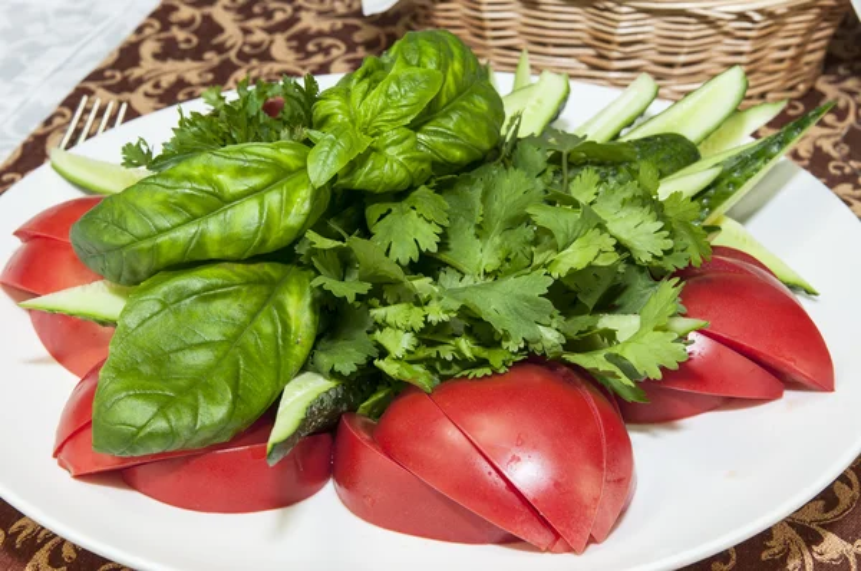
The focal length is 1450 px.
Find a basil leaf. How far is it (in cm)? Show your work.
Pixel: (203, 213)
Opposite edges: (76, 250), (323, 187)
Size in the image = √((323 - 76)² + (250 - 187)²) = 255 px
Actual size ≈ 7.5 cm
Distance from the camera = focal length × actual size / size in the image = 1450 × 7.5 / 255 = 42.6 cm
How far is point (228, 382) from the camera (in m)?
0.41
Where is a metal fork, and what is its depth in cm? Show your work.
Pixel: (92, 119)
Opposite edges: (59, 145), (125, 102)
Size in the image = √((125 - 59)² + (145 - 102)²) = 79 px
Actual size ≈ 3.6 cm
Distance from the camera = focal length × actual size / size in the image = 1450 × 3.6 / 79 = 66.1 cm
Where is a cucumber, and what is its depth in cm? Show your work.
Pixel: (754, 165)
Opposite edges: (702, 211), (833, 102)
Size in the image = √((833 - 702)² + (211 - 102)²) = 170 px
Actual size ≈ 5.9 cm
Distance from the camera = focal length × actual size / size in the image = 1450 × 5.9 / 170 = 50.3 cm
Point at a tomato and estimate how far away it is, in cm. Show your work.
Pixel: (237, 477)
Opposite edges: (129, 485), (330, 468)
Size in the image = √((330 - 129)² + (485 - 468)²) = 202 px
Actual size ≈ 6.0 cm
Distance from the camera = focal length × actual size / size in the image = 1450 × 6.0 / 202 = 43.1 cm
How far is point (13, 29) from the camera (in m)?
0.80
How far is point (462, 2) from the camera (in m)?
0.67
